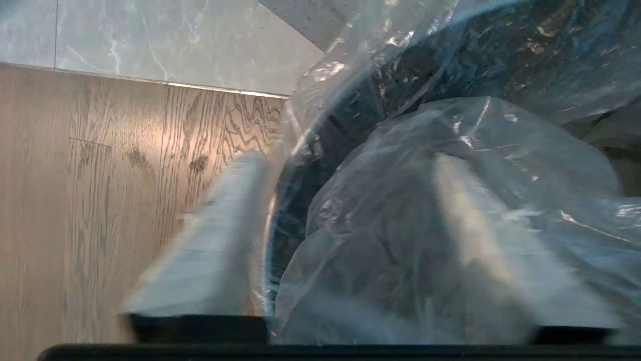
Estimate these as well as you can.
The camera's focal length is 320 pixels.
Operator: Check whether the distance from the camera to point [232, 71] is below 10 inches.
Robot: no
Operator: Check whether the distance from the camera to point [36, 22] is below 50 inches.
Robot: yes
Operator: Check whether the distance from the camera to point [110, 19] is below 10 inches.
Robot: no
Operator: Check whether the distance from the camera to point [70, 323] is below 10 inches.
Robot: no
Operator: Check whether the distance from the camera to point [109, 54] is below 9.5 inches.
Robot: no
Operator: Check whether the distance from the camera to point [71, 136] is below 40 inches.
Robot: yes
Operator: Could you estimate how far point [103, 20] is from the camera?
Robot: The depth is 23.6 inches.
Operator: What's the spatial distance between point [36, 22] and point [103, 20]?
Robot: That's roughly 8.3 inches.
